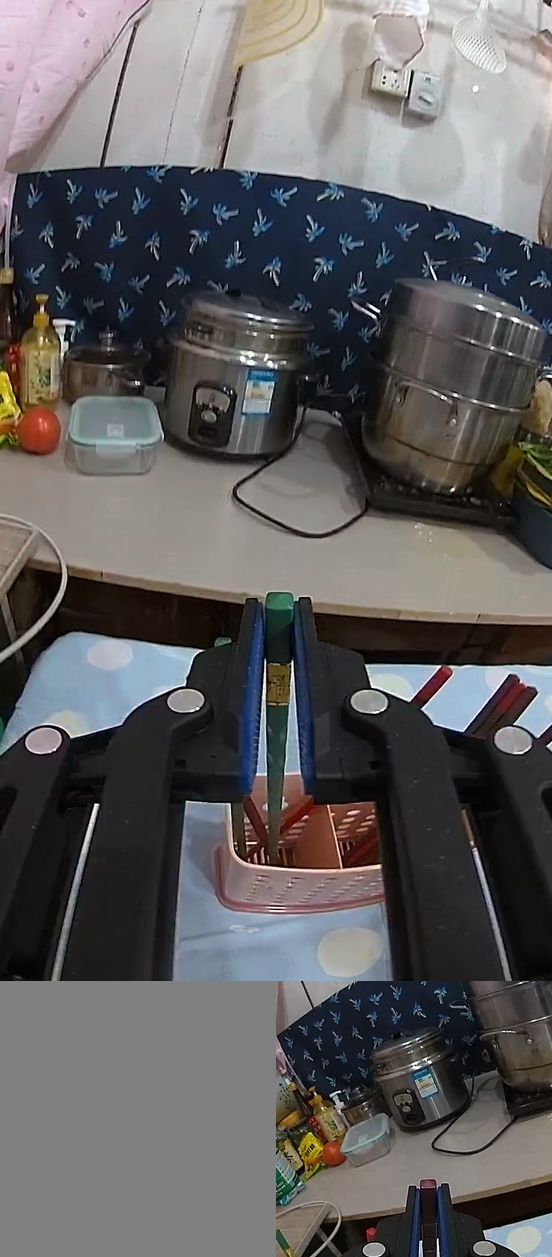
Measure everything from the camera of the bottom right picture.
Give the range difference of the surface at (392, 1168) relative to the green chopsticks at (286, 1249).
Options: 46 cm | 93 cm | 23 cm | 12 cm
46 cm
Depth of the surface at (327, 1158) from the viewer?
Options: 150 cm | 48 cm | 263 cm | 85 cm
85 cm
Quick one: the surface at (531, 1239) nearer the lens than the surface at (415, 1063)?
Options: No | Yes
Yes
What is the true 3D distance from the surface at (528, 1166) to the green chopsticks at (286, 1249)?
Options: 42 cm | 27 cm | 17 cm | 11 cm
42 cm
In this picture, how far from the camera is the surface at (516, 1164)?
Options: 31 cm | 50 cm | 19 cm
50 cm
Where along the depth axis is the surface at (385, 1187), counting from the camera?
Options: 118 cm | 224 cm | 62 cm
62 cm
